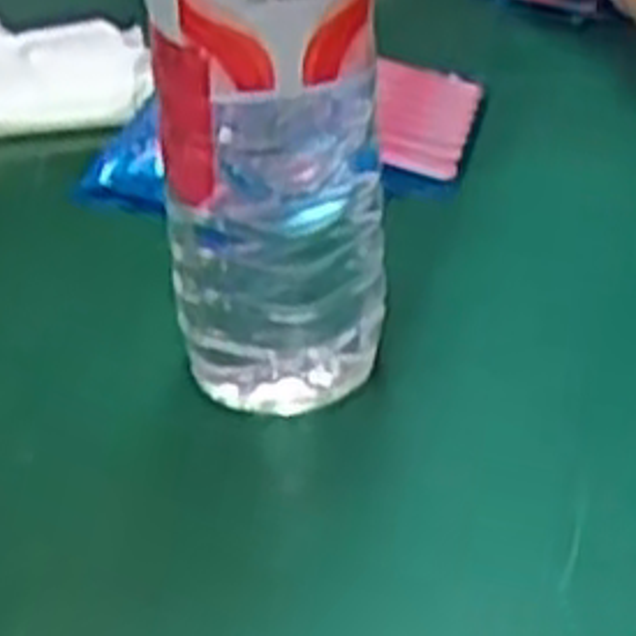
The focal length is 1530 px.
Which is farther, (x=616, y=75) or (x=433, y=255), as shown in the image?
(x=616, y=75)

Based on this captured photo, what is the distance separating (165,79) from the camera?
0.43 meters

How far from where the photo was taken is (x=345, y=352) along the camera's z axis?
0.49 m

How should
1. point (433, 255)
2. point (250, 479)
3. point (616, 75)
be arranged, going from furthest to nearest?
point (616, 75), point (433, 255), point (250, 479)

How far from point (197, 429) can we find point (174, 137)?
0.09 metres

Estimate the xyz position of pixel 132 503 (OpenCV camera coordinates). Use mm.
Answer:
(-52, 53, 446)

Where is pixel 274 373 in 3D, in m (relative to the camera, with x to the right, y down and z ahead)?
(-0.013, 0.017, 0.481)

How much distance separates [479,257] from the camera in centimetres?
59.0

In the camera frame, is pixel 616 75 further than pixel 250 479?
Yes

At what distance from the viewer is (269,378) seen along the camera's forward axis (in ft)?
1.58

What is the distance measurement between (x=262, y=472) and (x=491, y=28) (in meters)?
0.40

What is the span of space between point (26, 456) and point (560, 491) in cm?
17.5

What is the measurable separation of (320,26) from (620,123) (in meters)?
0.24

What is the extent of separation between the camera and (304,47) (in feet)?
1.36

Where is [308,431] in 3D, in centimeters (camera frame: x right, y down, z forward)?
(-0.3, 3.5, 47.5)

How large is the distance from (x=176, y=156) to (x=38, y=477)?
0.10 meters

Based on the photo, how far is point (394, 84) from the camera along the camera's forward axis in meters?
0.68

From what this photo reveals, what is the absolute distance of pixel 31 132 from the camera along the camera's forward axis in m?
0.67

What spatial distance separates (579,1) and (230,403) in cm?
38.0

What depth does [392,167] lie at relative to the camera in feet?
2.04

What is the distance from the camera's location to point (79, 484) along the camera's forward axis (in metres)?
0.46

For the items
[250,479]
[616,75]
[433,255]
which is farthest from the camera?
[616,75]
